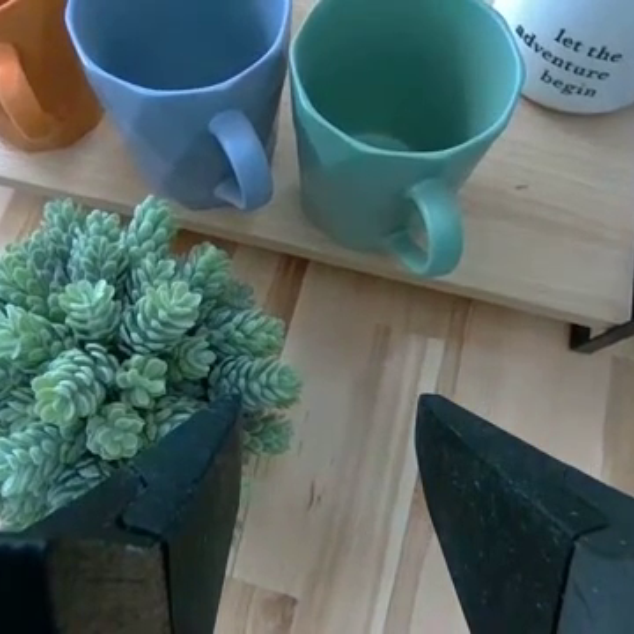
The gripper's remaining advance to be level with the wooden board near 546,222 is 205 millimetres.
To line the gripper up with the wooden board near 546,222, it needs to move 127 millimetres to the right.
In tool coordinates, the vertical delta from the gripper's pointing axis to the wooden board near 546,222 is 2 millimetres up.
